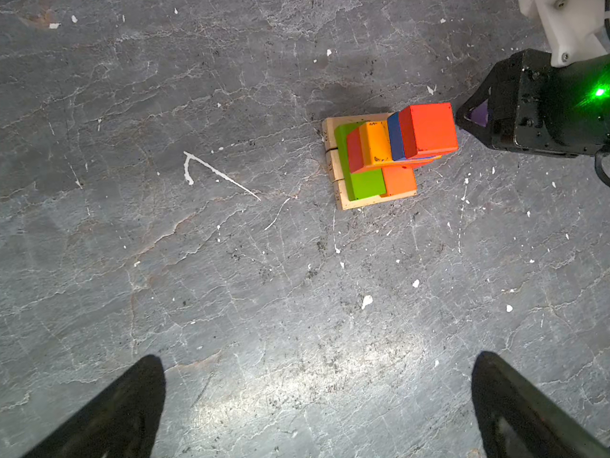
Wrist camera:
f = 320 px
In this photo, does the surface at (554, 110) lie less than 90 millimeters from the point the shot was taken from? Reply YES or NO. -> NO
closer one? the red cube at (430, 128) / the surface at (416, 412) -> red cube at (430, 128)
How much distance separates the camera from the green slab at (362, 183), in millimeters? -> 260
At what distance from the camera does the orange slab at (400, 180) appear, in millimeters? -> 268
